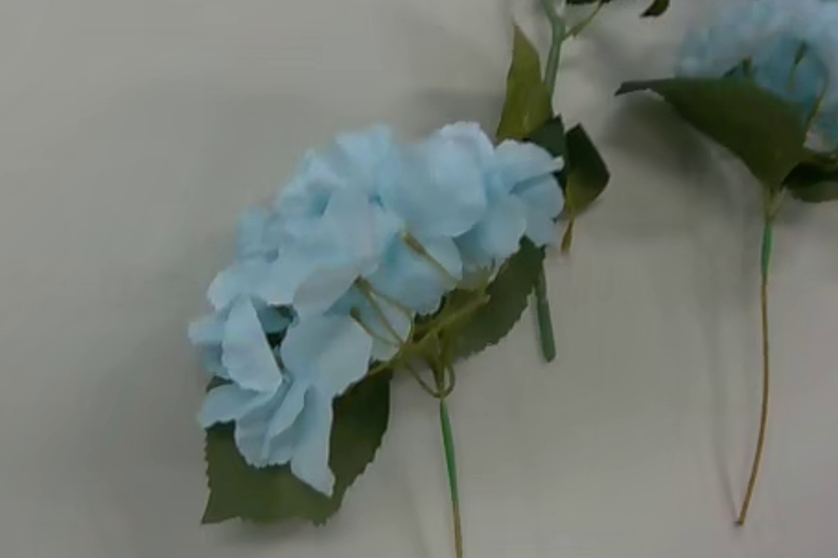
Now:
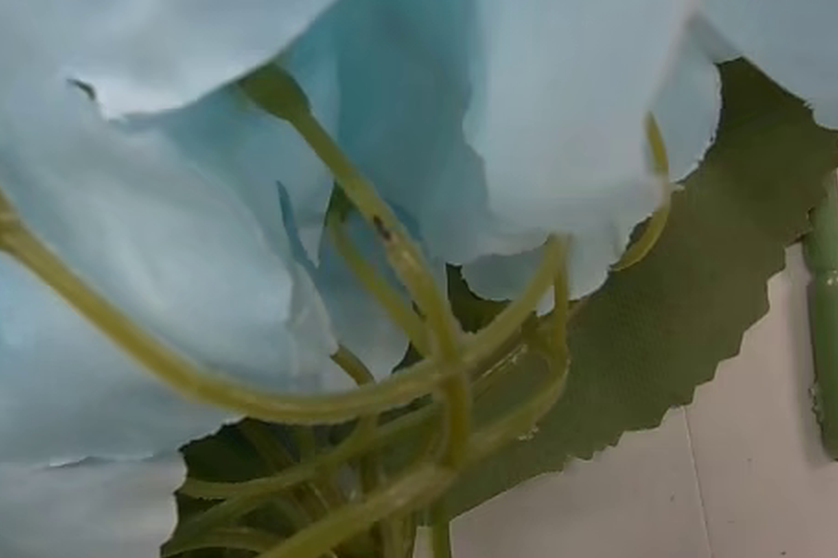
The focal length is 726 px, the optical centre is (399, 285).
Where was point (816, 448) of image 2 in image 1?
[541, 358]
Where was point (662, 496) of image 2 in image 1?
[494, 373]
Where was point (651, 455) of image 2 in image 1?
[490, 358]
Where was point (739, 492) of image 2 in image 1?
[518, 373]
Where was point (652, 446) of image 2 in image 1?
[491, 355]
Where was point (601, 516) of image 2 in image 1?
[475, 379]
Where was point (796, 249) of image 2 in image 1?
[532, 291]
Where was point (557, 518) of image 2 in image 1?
[461, 379]
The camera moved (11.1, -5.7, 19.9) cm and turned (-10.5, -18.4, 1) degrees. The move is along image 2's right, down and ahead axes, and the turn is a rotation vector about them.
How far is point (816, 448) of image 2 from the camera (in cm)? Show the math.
Match in image 1: (541, 358)
Lens distortion: small
Without the rotation = (541, 358) rotated by (10.5, 18.4, -1) degrees = (810, 219)
Disparity in y = 219 - 448 = -229 px
Pixels from centre = 219 - 285 = -66 px
Depth = (focal length * move down - pixels from centre * move ahead) / disparity = (726 * (-5.7) - (-66) * 19.9) / (-229) = (-4138.2 - (-1313.4)) / (-229) = -2824.8 / (-229) = 12.3 cm
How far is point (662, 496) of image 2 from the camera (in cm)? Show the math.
Match in image 1: (494, 373)
Lens distortion: small
Without the rotation = (494, 373) rotated by (10.5, 18.4, -1) degrees = (751, 236)
Disparity in y = 236 - 496 = -260 px
Pixels from centre = 236 - 285 = -49 px
Depth = (focal length * move down - pixels from centre * move ahead) / disparity = (726 * (-5.7) - (-49) * 19.9) / (-260) = (-4138.2 - (-975.1)) / (-260) = -3163.1 / (-260) = 12.2 cm
